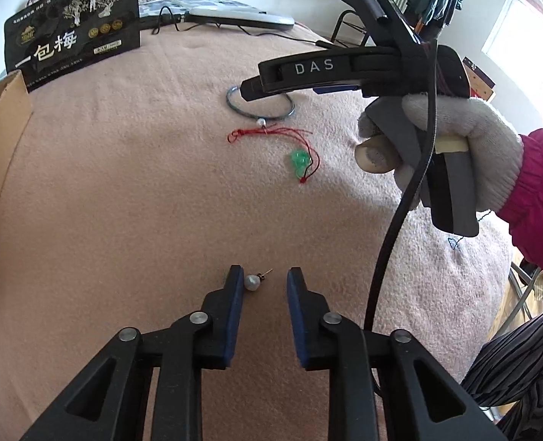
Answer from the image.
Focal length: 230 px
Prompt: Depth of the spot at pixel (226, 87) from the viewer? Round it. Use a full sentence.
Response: The depth of the spot at pixel (226, 87) is 22 cm.

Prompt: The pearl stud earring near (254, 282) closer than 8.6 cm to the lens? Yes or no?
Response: no

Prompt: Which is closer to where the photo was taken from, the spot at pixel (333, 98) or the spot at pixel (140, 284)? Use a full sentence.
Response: Of the two, the spot at pixel (333, 98) and the spot at pixel (140, 284), the one nearest the camera is the spot at pixel (140, 284).

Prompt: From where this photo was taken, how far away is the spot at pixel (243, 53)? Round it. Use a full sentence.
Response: The estimated depth of the spot at pixel (243, 53) from the camera is 28 cm.

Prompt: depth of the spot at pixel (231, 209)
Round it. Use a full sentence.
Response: The spot at pixel (231, 209) is at a depth of 15 cm.

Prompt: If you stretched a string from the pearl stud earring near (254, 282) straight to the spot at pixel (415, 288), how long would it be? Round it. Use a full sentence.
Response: In the real scene, the pearl stud earring near (254, 282) and the spot at pixel (415, 288) are separated by 12 cm, point to point.

